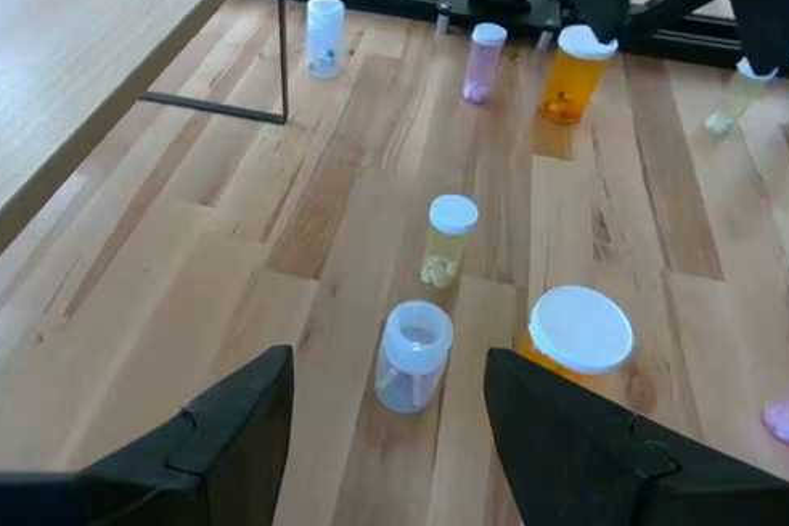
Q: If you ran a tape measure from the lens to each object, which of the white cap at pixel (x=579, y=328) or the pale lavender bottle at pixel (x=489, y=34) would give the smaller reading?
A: the white cap
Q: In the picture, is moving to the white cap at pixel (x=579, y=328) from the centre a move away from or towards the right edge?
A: towards
